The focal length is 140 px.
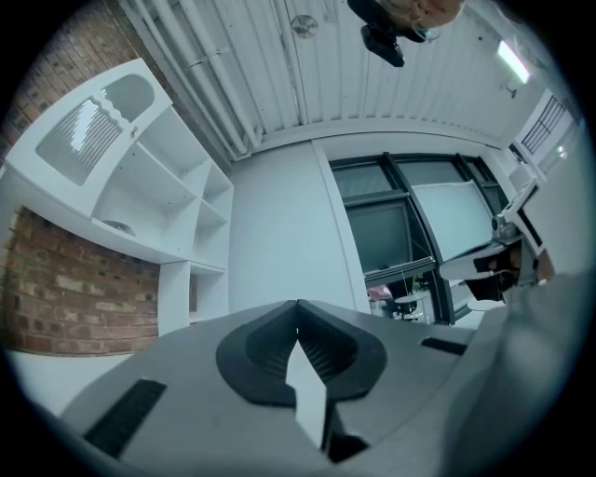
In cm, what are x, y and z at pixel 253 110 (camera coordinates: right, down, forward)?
(-48.3, -140.0, 120.9)

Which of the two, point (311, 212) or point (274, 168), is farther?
point (274, 168)

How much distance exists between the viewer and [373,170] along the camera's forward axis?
1.713 meters

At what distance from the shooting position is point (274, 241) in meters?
1.117

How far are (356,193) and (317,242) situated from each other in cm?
98.9

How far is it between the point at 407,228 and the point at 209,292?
196.3 cm

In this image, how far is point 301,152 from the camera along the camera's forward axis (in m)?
1.463

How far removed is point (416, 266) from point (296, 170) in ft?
4.993

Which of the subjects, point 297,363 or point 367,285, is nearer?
point 297,363

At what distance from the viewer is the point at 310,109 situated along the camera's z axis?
1.289 meters

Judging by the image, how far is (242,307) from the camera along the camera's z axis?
3.163 ft

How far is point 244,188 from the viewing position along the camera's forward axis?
1.384 meters

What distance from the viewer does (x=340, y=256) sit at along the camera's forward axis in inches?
39.33

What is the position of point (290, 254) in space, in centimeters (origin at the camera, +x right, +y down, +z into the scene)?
(-5.6, 14.2, 105.9)

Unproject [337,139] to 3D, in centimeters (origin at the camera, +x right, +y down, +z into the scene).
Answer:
(47.6, -115.1, 143.6)

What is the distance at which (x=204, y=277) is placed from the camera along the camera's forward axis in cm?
74.6

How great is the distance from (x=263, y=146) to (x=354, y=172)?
1.218 m

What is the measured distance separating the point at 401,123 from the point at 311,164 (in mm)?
1495

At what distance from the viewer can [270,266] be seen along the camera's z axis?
1049 mm

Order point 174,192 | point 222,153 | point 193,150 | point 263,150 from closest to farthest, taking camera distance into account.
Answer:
point 174,192
point 193,150
point 222,153
point 263,150

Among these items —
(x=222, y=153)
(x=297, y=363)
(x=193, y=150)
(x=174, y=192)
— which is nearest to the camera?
(x=174, y=192)

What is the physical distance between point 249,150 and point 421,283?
238.6 cm

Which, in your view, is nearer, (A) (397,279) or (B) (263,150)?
(A) (397,279)
